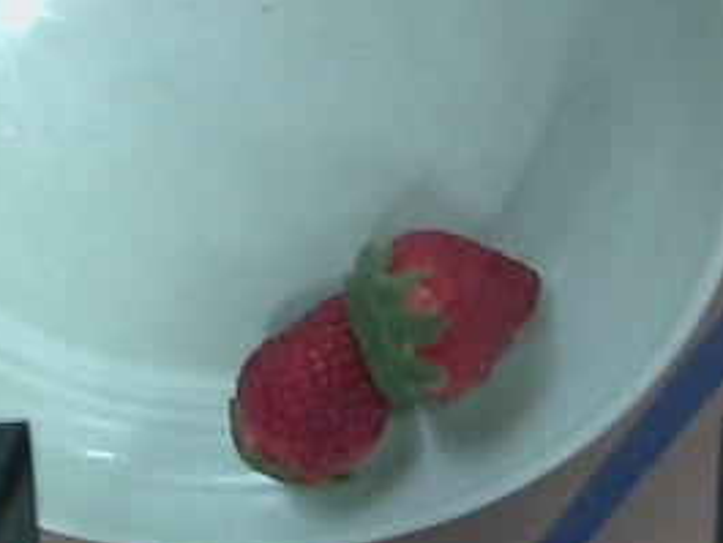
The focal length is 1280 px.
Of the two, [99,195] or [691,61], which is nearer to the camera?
[691,61]

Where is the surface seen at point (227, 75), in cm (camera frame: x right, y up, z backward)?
(-2.4, 3.5, -22.4)

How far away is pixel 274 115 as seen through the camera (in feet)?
0.75

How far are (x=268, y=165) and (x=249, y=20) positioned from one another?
3.0 cm

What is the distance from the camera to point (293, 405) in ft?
0.80

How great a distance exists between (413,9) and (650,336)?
72 mm

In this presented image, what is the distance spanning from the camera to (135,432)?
0.27m

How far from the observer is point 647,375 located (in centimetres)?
23.2

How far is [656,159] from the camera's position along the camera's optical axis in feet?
0.71

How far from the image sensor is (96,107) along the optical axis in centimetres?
23.0

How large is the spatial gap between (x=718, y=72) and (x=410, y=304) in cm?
6.5

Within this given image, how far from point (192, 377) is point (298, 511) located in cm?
3.5

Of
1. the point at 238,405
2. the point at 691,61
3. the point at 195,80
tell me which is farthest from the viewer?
the point at 238,405

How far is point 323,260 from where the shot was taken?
0.812 ft

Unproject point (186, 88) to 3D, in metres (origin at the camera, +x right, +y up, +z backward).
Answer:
(-0.031, 0.033, -0.226)

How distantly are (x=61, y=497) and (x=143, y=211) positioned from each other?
2.75 inches

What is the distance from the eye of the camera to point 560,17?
0.21 meters

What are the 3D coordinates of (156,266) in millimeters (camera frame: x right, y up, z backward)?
(-41, 1, -252)

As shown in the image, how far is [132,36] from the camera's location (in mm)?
220

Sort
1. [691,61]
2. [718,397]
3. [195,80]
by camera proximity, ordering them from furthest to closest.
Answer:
[718,397] → [195,80] → [691,61]

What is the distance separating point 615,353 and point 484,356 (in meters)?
0.03

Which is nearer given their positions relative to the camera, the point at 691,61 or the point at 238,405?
the point at 691,61

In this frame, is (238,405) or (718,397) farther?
(718,397)
